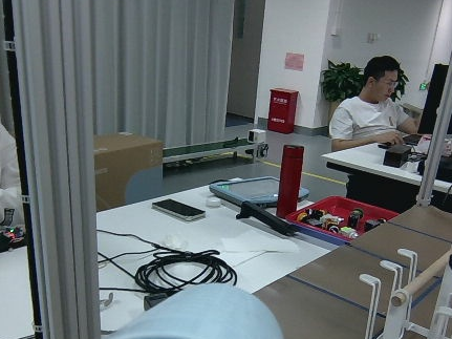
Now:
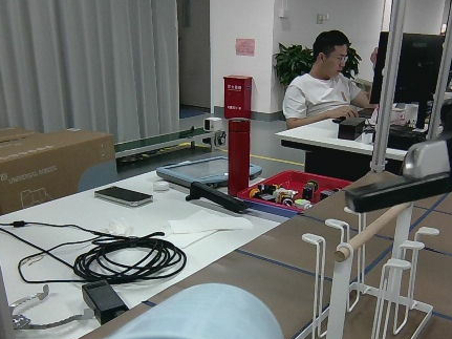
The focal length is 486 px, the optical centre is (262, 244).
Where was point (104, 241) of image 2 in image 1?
[162, 255]
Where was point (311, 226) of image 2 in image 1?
[359, 258]
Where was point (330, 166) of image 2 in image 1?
[374, 190]
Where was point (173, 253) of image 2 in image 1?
[225, 271]
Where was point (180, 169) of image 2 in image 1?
[232, 187]
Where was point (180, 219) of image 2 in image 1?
[232, 238]
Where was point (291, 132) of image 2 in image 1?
[336, 155]
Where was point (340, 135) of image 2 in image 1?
[385, 162]
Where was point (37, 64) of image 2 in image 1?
[96, 69]
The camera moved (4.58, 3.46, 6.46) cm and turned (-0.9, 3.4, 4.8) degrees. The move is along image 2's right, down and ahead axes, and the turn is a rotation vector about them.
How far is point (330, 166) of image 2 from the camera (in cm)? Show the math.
Match in image 1: (374, 190)
Lens distortion: small
With the camera's turn undone = (374, 190) rotated by (0.9, -3.4, -4.8) degrees = (339, 175)
Disparity in x = 339 - 330 = 9 px, too small to triangulate
Depth by eye: about 219.3 cm
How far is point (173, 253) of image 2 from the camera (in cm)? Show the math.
Match in image 1: (225, 271)
Lens distortion: small
With the camera's turn undone = (225, 271) rotated by (0.9, -3.4, -4.8) degrees = (198, 268)
Disparity in x = 198 - 173 = 25 px
Pixels from centre = 198 - 262 = -64 px
Depth = (focal length * move right - pixels from centre * move ahead) / disparity = (486 * 4.58 - (-64) * 6.46) / 25 = (2225.88 - (-413.44)) / 25 = 2639.32 / 25 = 105.6 cm
